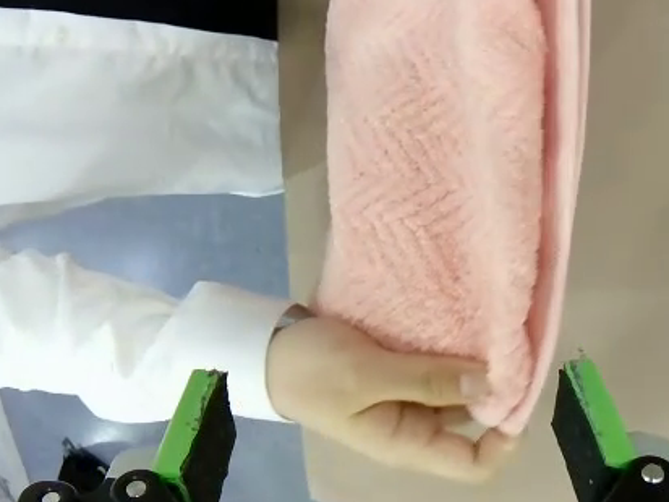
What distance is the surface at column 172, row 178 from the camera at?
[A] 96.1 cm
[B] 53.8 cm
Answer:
[B]
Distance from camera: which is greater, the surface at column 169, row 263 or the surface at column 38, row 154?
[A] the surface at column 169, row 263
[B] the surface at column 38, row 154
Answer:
[A]
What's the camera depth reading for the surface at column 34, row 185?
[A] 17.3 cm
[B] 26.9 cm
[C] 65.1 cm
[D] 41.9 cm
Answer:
[D]
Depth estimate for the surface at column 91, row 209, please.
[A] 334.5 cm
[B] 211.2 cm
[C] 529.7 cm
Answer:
[B]
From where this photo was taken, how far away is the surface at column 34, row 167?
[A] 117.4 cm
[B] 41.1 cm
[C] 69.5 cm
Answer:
[B]
